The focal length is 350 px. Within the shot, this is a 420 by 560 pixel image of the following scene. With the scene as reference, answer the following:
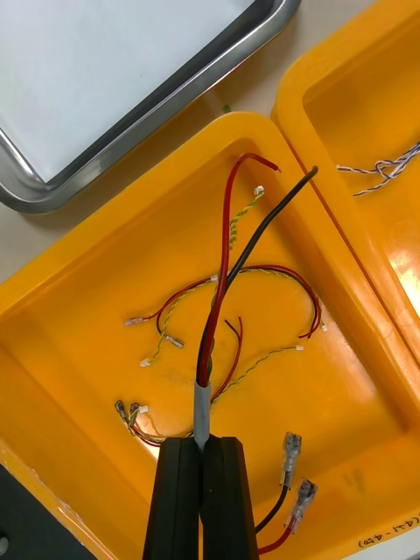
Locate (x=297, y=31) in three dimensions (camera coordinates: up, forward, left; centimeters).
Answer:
(17.5, 24.0, -6.7)

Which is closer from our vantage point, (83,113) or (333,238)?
(333,238)

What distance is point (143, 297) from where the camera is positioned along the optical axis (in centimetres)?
29.4

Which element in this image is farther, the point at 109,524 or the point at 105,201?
the point at 109,524

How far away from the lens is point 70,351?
1.018 feet

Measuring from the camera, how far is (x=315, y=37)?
24.1cm

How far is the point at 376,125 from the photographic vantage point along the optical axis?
253mm

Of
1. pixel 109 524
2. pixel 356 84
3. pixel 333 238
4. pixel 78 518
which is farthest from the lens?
pixel 109 524

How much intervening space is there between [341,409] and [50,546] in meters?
1.453

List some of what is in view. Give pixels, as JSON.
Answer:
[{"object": "metal tray", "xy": [176, 87]}]

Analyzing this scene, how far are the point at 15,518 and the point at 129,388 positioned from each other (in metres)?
1.325

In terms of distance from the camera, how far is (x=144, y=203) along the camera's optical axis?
0.210 metres

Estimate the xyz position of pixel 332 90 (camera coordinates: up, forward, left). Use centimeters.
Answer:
(13.7, 24.7, -9.4)

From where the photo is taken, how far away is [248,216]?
27.4 centimetres

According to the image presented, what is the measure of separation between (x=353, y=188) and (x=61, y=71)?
0.234 meters

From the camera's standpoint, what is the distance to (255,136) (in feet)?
0.648

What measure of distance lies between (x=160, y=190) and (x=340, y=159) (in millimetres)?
144

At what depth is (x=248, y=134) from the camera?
197 mm
